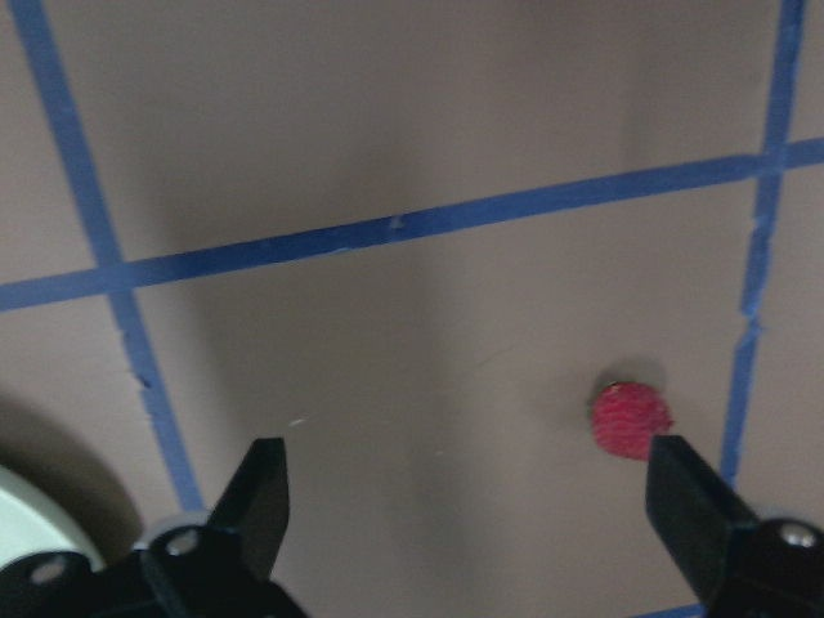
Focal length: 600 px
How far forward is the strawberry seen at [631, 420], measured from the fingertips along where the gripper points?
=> Roughly 0.07 metres.
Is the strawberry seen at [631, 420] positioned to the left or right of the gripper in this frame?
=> Should be right.
